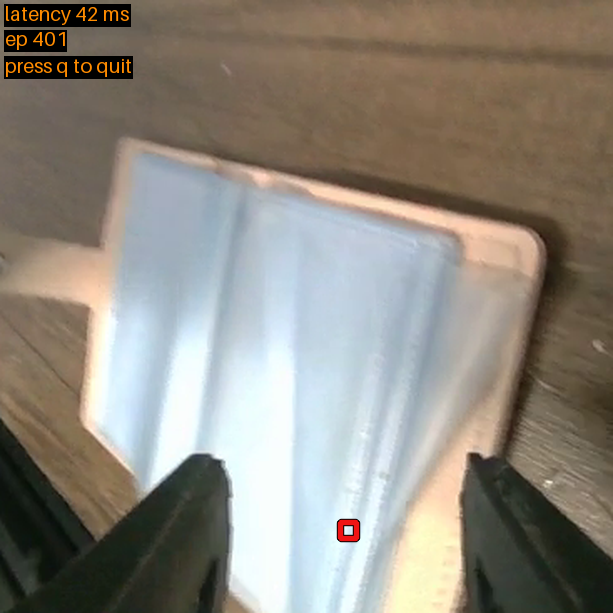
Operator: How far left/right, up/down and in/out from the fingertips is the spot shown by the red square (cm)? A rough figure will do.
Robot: right: 0 cm, down: 4 cm, forward: 3 cm
